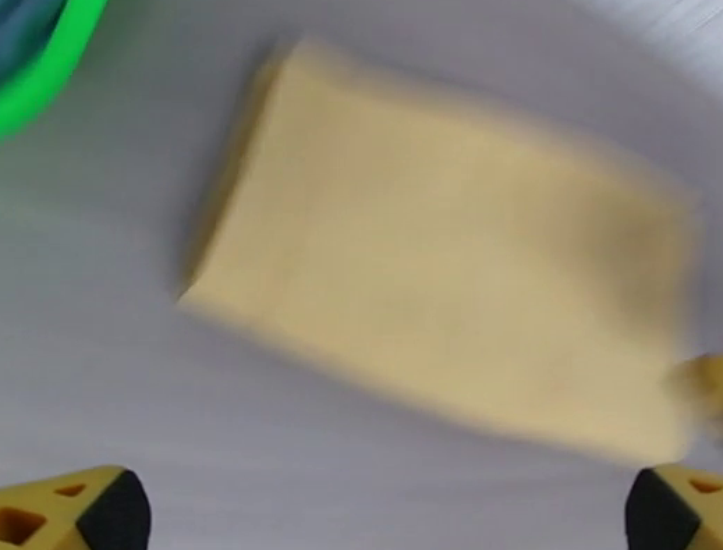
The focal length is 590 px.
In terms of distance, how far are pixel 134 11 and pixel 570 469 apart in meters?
0.438

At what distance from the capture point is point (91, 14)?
0.688 feet

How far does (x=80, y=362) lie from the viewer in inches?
10.67

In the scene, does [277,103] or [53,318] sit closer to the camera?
[53,318]

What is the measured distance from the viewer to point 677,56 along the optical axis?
1.964 ft

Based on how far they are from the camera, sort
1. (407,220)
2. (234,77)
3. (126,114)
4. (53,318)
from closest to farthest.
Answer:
1. (53,318)
2. (126,114)
3. (234,77)
4. (407,220)

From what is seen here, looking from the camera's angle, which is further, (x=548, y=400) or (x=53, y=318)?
(x=548, y=400)

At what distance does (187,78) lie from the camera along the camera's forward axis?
320mm

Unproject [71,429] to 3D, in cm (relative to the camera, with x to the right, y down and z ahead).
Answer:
(-14.7, 8.1, 26.3)

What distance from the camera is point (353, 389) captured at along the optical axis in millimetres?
338

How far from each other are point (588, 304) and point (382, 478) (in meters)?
0.219

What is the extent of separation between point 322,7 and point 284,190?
0.453 feet

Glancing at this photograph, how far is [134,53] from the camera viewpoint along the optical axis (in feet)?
1.006

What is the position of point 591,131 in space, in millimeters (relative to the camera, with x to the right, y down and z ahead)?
(204, -125, 480)

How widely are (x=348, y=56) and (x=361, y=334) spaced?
0.183 meters

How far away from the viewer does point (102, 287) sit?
0.283 metres

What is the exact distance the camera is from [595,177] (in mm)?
437

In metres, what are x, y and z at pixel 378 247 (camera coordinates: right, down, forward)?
(0.010, -0.017, 0.361)

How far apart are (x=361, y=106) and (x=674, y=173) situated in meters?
0.366

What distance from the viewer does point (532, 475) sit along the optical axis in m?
0.389

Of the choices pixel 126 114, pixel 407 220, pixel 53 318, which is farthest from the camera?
pixel 407 220

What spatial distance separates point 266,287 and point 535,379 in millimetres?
205

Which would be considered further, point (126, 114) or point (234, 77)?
point (234, 77)
